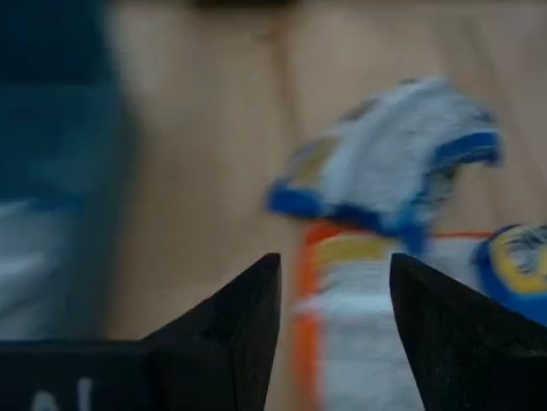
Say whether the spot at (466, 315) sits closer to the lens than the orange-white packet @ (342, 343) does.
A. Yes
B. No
A
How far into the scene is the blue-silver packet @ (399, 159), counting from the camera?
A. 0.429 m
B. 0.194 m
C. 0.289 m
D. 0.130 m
B
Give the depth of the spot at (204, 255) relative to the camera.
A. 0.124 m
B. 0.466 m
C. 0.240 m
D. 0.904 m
C
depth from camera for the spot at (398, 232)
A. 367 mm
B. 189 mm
B
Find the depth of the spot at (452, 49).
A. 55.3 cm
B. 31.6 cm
B
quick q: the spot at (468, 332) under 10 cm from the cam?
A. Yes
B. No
A
